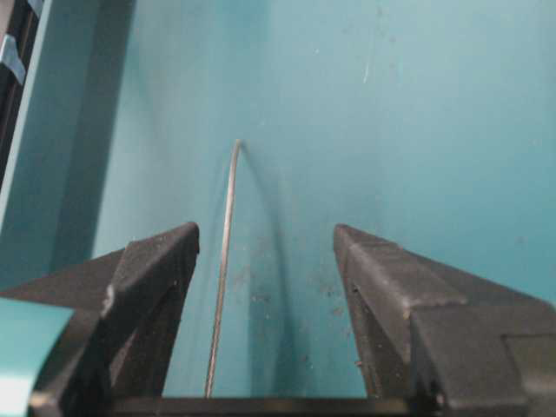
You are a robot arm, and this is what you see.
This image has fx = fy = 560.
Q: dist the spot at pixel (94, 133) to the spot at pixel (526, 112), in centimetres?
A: 17.0 centimetres
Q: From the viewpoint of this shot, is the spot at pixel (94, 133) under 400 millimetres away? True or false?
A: true
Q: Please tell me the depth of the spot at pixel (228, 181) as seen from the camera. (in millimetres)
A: 212 millimetres
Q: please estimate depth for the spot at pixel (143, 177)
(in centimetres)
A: 20.9 centimetres
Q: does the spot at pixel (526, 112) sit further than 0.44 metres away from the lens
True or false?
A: false
